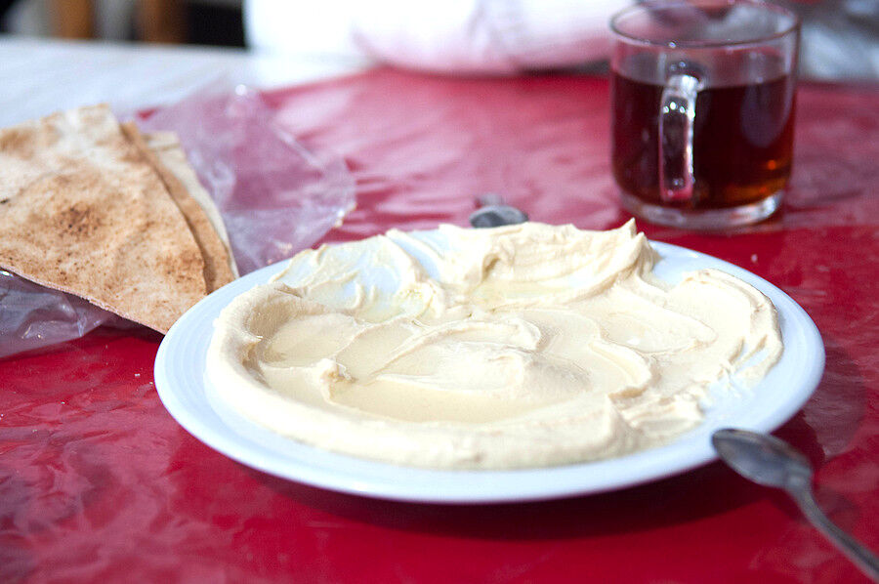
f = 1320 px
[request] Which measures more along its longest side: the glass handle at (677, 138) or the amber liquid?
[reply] The amber liquid.
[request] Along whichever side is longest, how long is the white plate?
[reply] 191 millimetres.
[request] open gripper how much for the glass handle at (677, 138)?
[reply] 13 millimetres.
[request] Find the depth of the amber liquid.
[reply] 557 millimetres.
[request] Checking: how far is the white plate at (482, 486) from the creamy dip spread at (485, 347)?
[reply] 78 millimetres.
